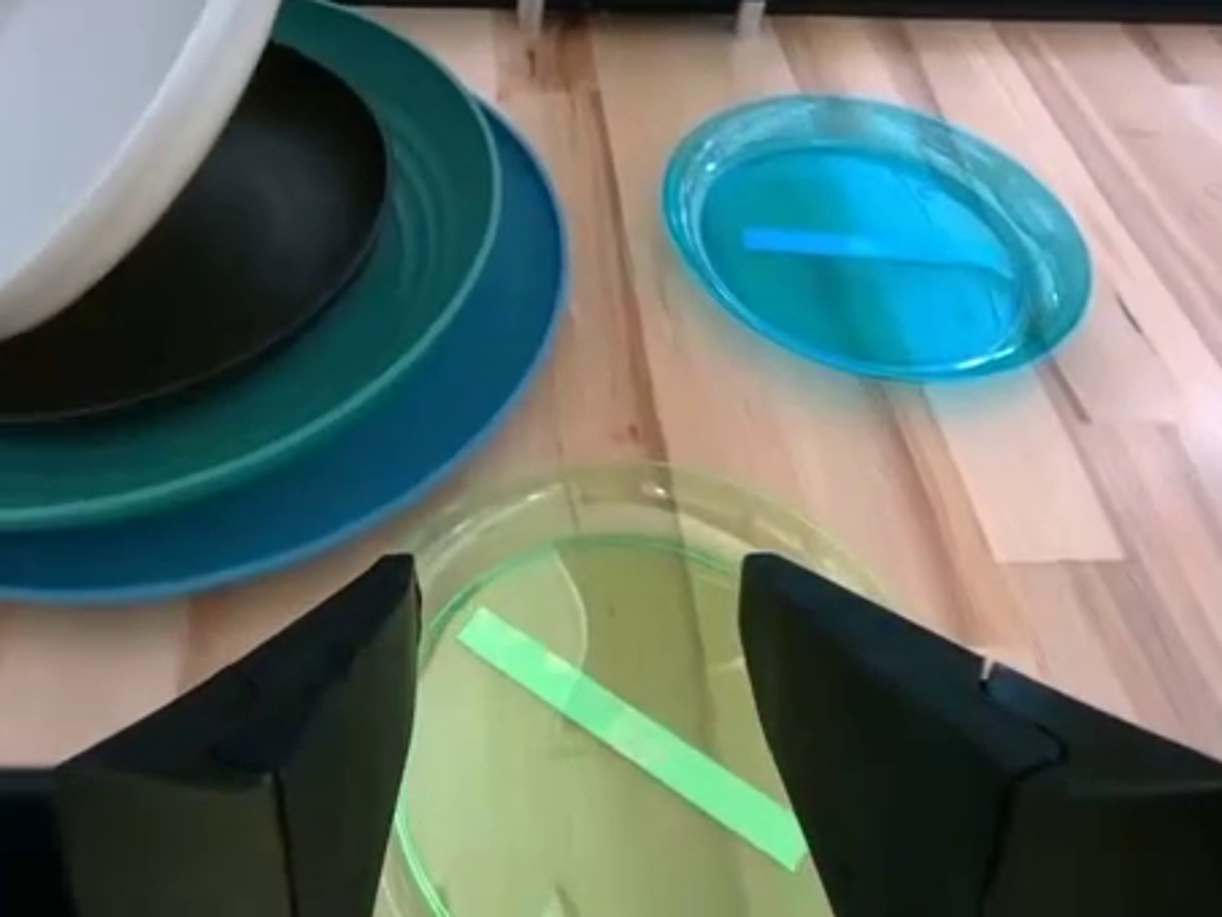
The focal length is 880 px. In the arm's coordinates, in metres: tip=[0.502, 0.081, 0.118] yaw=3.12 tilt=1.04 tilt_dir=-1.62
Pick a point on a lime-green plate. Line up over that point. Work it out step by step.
Lime-green plate: at (596, 674)
Going straight down, the gripper lands at: (538, 839)
Offset right in the image ~ 0.016 m
Offset up in the image ~ 0.041 m
Image right, in the arm's axes = (cos(yaw), sin(yaw)) = (cos(3.12), sin(3.12)) = (-1.000, 0.022)
Image up, in the arm's axes = (-sin(yaw), cos(yaw)) = (-0.022, -1.000)
Move = offset right * image right + offset up * image up = 0.016 * (-1.000, 0.022) + 0.041 * (-0.022, -1.000) = (-0.017, -0.041) m
Target = tip + move = (0.502, 0.081) + (-0.017, -0.041) = (0.485, 0.040) m
Distance to move = sqrt((-0.017)**2 + (-0.041)**2) = 0.044 m
Lined up before the move (within 0.02 m)? 0.044 >= 0.02, so no
